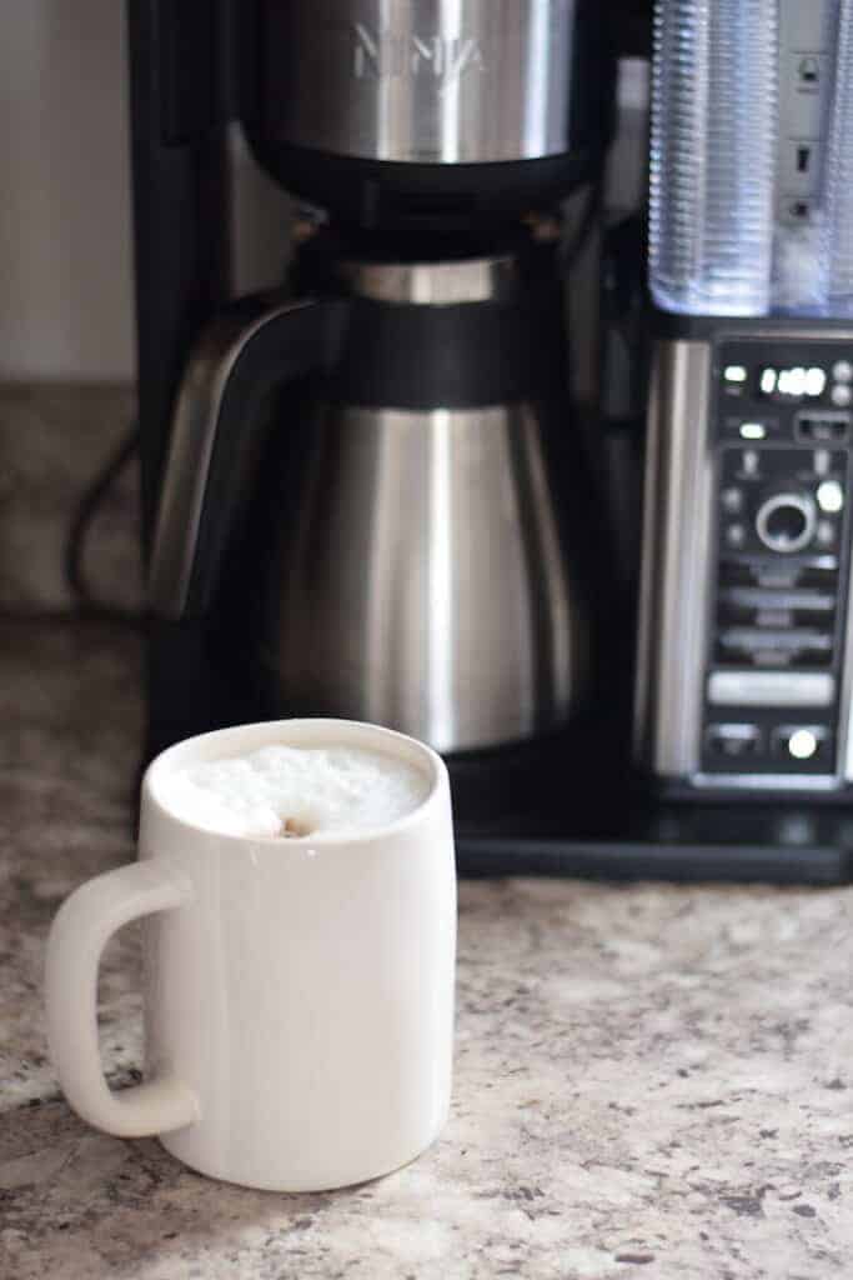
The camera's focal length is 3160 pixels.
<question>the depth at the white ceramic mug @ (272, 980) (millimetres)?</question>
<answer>888</answer>
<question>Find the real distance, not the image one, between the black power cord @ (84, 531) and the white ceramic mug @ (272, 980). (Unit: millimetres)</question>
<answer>486</answer>
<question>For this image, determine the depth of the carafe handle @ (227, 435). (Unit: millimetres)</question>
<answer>1067</answer>
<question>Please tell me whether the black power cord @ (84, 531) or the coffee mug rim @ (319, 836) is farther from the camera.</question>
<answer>black power cord</answer>
